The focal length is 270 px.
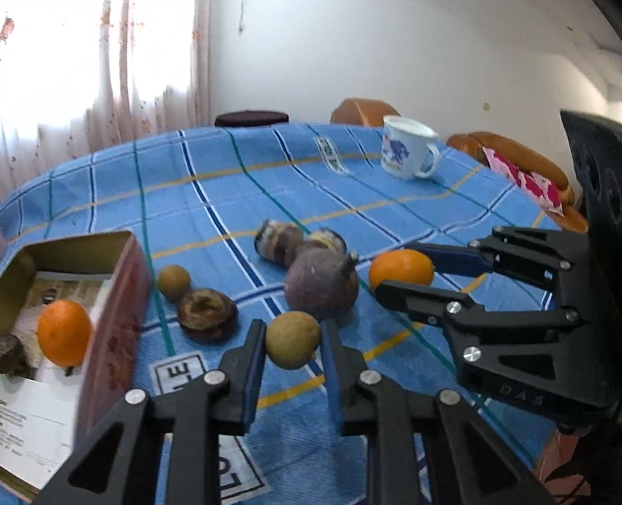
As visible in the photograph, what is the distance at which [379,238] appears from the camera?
26.6 cm

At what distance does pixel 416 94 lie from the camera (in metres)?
2.078

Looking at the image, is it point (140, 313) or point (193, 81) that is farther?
point (193, 81)

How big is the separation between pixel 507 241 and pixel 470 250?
0.035 m

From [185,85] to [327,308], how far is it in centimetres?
216.0

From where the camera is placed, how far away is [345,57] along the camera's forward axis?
1.908 metres

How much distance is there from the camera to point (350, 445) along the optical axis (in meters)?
0.110

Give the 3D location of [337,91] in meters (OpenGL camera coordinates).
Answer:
(0.272, 1.488, -2.115)

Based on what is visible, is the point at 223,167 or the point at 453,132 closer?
the point at 223,167

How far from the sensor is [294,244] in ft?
0.677

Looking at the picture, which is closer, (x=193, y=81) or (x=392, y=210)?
(x=392, y=210)

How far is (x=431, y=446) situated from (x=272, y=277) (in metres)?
0.168

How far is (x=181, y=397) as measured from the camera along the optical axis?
63 millimetres

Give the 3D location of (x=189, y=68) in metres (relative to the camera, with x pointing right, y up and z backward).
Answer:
(-0.928, 1.474, -1.547)

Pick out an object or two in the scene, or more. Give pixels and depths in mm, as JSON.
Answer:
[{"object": "big purple fruit", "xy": [321, 284], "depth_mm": 154}, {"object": "dark fruit", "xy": [208, 313], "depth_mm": 149}, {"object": "white mug", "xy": [406, 152], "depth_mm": 408}, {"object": "pink tin", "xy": [121, 293], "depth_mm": 130}, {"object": "blue checked tablecloth", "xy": [214, 191], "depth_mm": 318}, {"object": "small brown round fruit", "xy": [293, 339], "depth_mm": 103}]

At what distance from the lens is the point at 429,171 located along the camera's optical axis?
41.7 cm

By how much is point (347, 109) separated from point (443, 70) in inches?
57.81

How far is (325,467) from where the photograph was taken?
0.326ft
